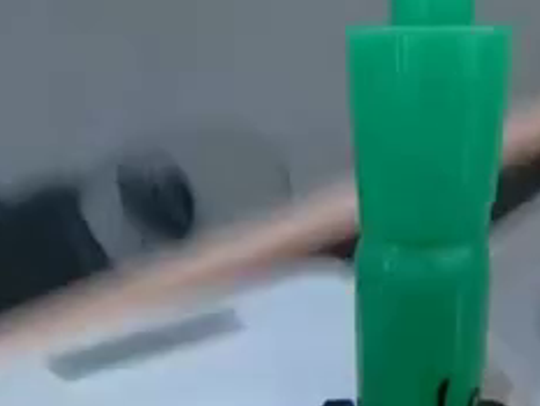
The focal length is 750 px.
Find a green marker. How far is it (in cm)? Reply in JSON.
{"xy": [429, 61], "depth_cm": 7.4}
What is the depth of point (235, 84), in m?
1.131
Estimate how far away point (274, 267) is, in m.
0.288
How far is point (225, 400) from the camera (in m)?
0.273
